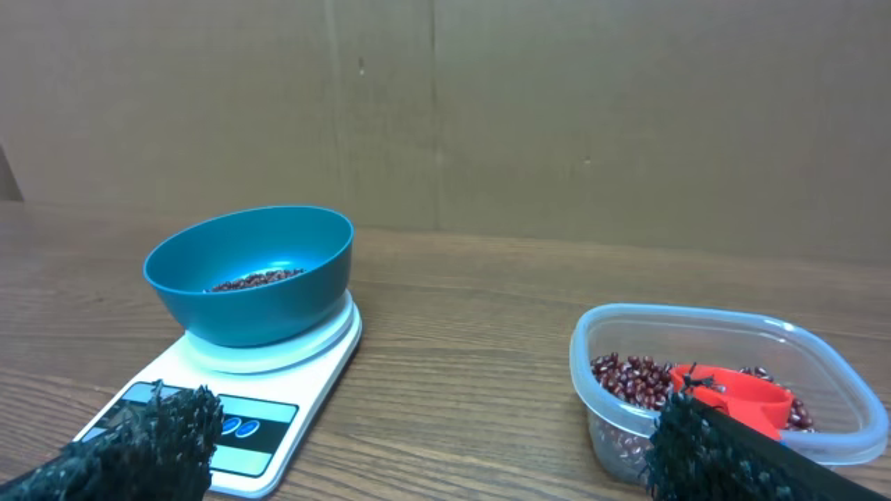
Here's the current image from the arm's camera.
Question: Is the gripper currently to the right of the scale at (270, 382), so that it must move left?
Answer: Yes

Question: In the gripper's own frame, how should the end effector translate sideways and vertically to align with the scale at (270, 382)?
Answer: 13.1 cm left, 16.3 cm down

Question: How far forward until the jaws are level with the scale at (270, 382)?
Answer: 19.7 cm

